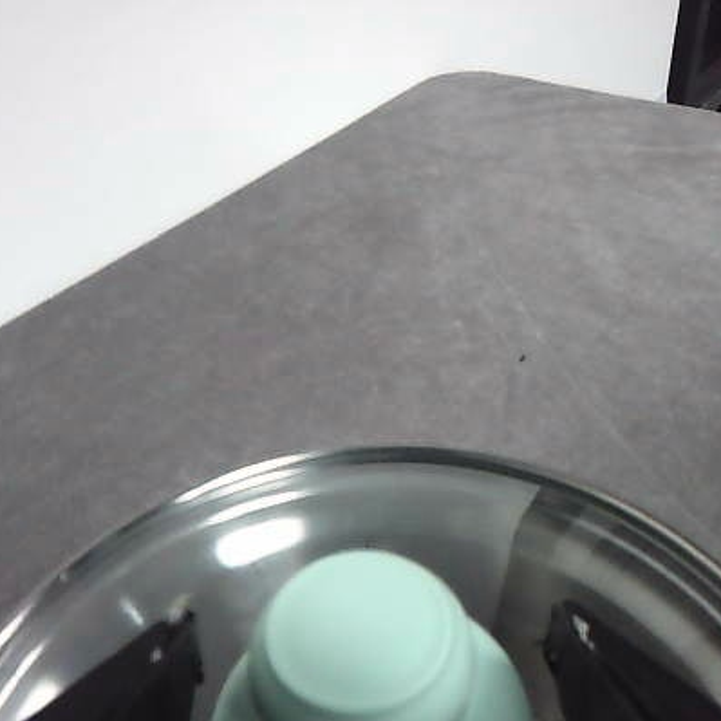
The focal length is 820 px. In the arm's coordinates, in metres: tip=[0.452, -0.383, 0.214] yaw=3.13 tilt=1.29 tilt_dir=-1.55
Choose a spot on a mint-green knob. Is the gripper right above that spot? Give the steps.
Mint-green knob: pixel (371, 714)
Spot straight below the gripper: (383, 632)
Error right in the picture ≈ 0.000 m
Error up in the picture ≈ -0.021 m
Picture right, in the arm's axes = (cos(yaw), sin(yaw)) = (cos(3.13), sin(3.13)) = (-1.000, 0.012)
Picture up, in the arm's axes = (-sin(yaw), cos(yaw)) = (-0.012, -1.000)
Move = error right * picture right + error up * picture up = 0.000 * (-1.000, 0.012) + (-0.021) * (-0.012, -1.000) = (0.000, 0.021) m
New position = tip + move = (0.452, -0.383) + (0.000, 0.021) = (0.452, -0.362) m
Distance to move = sqrt(0.000^2 + 0.021^2) = 0.021 m
Lined up (within 0.02 m)? 0.021 >= 0.02, so no
